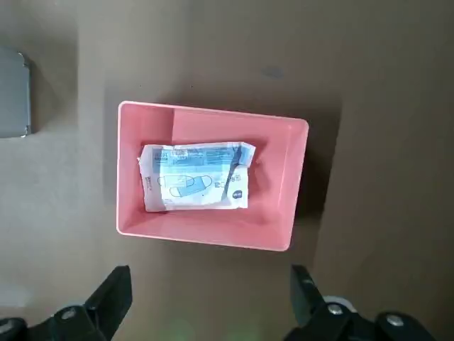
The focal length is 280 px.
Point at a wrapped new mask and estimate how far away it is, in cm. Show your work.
Pixel: (196, 177)
Edge pixels: (142, 178), (247, 174)
Span in pixels = √((247 - 142)² + (178 - 174)²) = 105 px
True span ≈ 22.0 cm
Distance from the camera = focal length · true span / span in pixels = 280 · 22.0 / 105 = 58.7 cm
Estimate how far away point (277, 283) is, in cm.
63.1
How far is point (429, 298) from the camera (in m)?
0.628
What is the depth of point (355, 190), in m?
0.579
